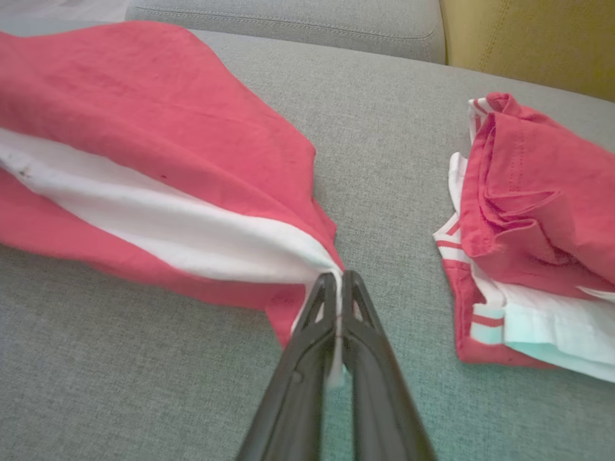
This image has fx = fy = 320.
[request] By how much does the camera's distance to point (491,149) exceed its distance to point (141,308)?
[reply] With point (141,308) set to zero depth, point (491,149) sits at 3.2 centimeters.
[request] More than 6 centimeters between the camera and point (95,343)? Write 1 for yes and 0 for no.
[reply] 1
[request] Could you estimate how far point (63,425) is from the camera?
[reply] Point (63,425) has a depth from the camera of 13.1 centimeters.
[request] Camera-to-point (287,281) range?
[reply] Point (287,281) appears at a camera distance of 11.4 centimeters.
